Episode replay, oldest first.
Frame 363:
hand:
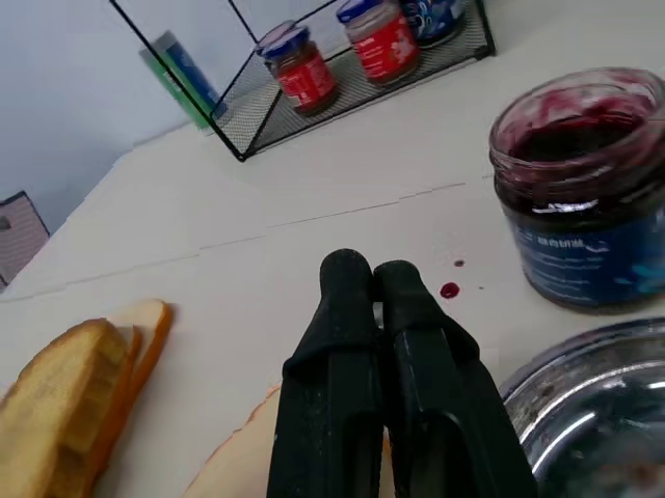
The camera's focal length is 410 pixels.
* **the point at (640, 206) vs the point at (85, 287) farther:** the point at (85, 287)
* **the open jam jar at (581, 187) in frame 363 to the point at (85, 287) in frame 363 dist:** 0.509 meters
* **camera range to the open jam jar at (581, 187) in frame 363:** 0.130 meters
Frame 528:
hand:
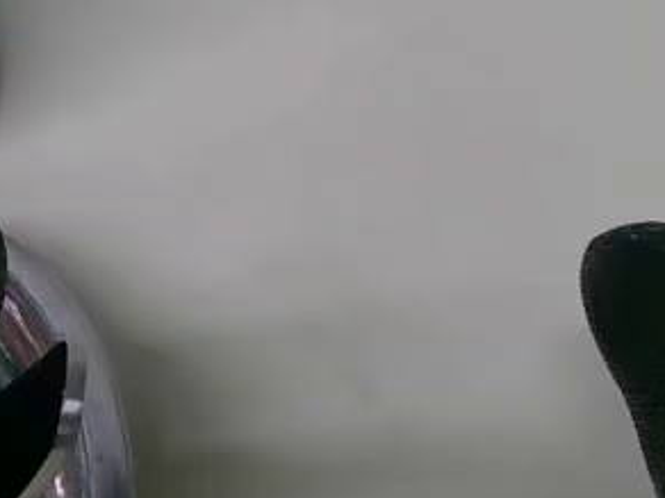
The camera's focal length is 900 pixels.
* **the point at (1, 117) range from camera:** 0.199 meters
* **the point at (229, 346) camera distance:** 0.154 meters
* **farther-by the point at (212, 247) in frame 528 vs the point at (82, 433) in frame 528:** 0.040 meters
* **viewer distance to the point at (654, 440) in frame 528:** 0.093 meters
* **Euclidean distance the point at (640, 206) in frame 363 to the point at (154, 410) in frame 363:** 0.280 meters
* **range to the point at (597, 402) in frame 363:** 0.141 meters
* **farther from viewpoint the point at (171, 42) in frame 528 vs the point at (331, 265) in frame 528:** the point at (171, 42) in frame 528
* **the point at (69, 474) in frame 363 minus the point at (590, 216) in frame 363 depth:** 0.085 meters
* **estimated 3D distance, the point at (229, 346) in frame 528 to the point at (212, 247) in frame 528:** 0.022 meters
